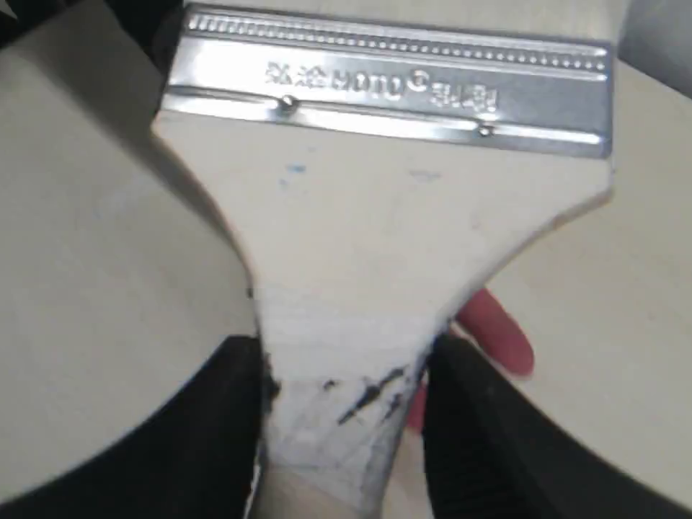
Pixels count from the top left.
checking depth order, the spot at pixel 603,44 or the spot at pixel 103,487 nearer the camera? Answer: the spot at pixel 103,487
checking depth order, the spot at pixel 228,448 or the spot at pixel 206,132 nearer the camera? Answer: the spot at pixel 228,448
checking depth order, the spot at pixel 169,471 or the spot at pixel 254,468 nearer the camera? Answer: the spot at pixel 169,471
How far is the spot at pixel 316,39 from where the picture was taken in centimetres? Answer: 11.7 cm
